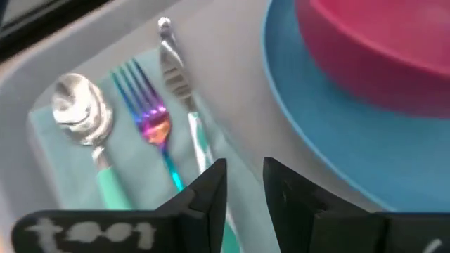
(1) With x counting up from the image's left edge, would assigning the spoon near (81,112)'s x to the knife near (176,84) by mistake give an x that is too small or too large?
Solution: too small
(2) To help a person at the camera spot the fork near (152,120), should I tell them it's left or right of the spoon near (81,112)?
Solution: right
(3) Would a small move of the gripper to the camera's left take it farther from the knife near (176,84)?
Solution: no
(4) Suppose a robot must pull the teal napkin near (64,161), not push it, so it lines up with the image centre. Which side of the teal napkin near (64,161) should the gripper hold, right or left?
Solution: right
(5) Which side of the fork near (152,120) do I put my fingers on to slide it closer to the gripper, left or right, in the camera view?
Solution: left
